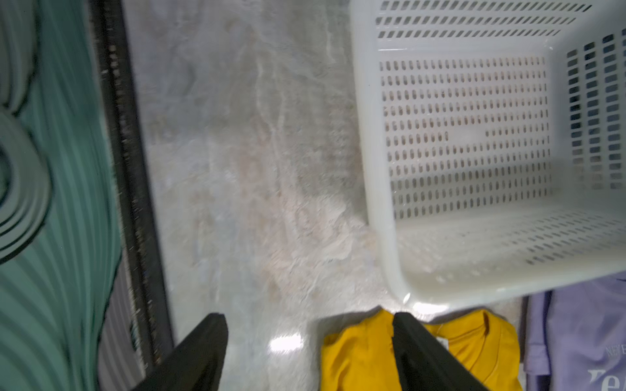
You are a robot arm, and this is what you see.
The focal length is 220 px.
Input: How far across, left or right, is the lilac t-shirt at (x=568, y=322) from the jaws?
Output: Right 0.337 metres
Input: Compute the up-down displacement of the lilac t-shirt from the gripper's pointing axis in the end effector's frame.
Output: Down 0.178 metres
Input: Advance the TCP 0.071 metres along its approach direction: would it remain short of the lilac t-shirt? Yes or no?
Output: Yes
